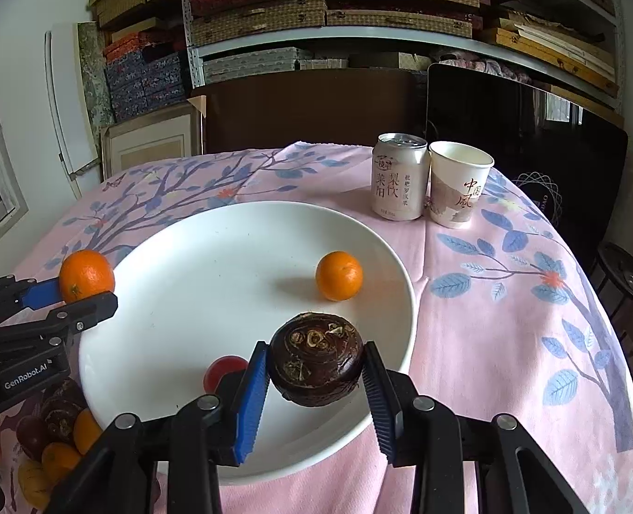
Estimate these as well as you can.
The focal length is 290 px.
So how far away from us is the spot at pixel (x=509, y=262) in this picture in centimetres? Format: JSON
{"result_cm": 23.6}
Where along the depth axis is the spot at pixel (x=132, y=113), counting from the camera in centimetres? Format: JSON
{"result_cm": 113.3}
distance camera the spot at pixel (x=241, y=245)
(Unit: centimetres) Format: JSON
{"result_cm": 27.6}
I'm wondering how far the spot at pixel (x=491, y=208) is from the spot at pixel (x=128, y=126). (Unit: centimetres) Format: JSON
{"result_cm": 145.1}
Depth reading at the spot at pixel (x=331, y=128) in centimetres? Format: JSON
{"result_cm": 99.6}
Camera-to-spot at pixel (x=106, y=112) range in centimetres? Format: JSON
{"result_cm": 110.2}
